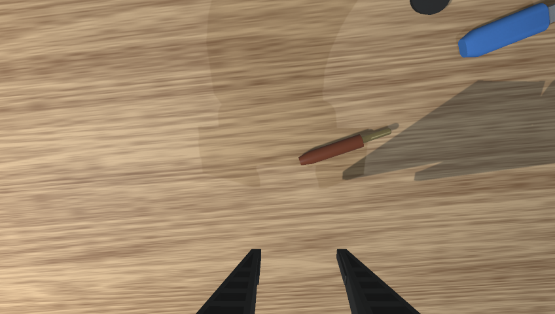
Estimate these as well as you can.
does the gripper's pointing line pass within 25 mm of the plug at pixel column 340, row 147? No.
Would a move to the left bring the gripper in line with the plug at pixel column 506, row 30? No.
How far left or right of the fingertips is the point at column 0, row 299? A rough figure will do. Left by 240 mm.
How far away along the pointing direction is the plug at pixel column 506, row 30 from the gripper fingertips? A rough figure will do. 40 mm.
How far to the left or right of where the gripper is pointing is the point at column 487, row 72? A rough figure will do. Right by 110 mm.
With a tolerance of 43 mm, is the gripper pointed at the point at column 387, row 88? No.
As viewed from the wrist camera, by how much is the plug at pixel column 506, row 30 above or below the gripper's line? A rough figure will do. Up by 108 mm.
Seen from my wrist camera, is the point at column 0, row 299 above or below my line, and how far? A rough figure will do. Down by 93 mm.
